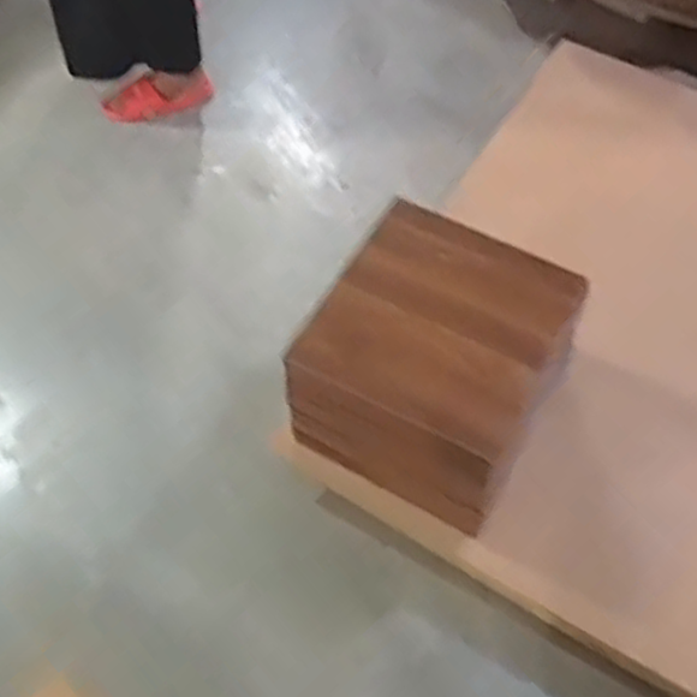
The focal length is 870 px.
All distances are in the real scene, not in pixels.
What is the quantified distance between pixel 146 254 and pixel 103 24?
1.562ft

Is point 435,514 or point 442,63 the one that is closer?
point 435,514

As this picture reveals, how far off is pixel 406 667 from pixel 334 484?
1.042 feet

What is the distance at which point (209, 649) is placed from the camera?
1.238 meters

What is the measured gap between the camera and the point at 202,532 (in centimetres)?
130.5

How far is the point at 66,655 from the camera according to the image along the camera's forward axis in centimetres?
120.2

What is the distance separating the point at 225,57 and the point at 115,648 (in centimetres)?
140.6

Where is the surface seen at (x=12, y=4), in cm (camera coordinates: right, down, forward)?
(-79.8, -81.9, 207.4)

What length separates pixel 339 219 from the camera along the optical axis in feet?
5.559

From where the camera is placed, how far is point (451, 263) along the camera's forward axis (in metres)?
1.285

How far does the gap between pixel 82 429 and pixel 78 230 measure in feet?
1.660

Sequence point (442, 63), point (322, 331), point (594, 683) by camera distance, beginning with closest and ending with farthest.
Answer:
1. point (322, 331)
2. point (594, 683)
3. point (442, 63)

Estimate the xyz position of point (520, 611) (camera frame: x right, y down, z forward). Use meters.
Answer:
(0.273, 0.415, 1.371)

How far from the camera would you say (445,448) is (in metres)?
1.167

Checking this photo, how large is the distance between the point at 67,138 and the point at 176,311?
0.541 meters

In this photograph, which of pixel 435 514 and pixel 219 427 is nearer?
pixel 435 514

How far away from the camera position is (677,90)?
77.08 inches

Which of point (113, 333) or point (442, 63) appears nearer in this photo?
point (113, 333)

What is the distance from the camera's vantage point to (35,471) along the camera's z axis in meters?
1.476

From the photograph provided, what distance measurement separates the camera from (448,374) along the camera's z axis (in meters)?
1.175

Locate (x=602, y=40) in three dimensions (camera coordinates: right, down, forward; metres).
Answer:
(0.675, -0.818, 2.275)

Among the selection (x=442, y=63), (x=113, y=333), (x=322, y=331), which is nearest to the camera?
(x=322, y=331)

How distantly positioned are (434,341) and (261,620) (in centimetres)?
48.0
